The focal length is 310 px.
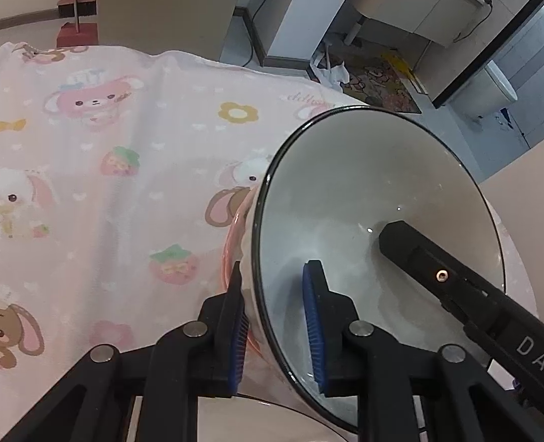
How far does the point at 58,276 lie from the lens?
15.8cm

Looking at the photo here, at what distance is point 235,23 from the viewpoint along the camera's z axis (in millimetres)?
1405

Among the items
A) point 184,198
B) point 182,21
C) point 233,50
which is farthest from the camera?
point 233,50

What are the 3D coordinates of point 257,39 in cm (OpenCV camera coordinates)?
(-7.3, -88.9, 132.9)

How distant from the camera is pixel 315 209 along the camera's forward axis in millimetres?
138

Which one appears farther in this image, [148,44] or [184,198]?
[148,44]

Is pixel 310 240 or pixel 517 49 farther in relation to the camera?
pixel 517 49

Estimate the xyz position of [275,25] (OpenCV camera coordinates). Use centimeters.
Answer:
(1.3, -86.0, 117.0)

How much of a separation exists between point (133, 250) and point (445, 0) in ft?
5.525

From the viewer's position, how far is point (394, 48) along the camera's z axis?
1.893 meters

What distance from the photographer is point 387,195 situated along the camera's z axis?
0.143 meters

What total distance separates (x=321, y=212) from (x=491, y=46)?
1974 mm

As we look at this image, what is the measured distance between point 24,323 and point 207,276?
129mm

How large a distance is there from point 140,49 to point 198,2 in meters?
0.300

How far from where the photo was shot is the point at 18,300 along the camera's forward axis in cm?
14.2

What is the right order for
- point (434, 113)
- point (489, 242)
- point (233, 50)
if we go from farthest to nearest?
point (434, 113), point (233, 50), point (489, 242)

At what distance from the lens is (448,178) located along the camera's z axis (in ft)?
0.413

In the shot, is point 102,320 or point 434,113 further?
point 434,113

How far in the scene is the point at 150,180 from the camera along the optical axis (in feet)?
0.672

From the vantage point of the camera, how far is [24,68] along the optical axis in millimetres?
192

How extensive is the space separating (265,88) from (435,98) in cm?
197.5

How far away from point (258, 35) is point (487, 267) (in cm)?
153.7

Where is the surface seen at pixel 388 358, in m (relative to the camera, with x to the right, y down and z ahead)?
(0.029, 0.035, 0.069)
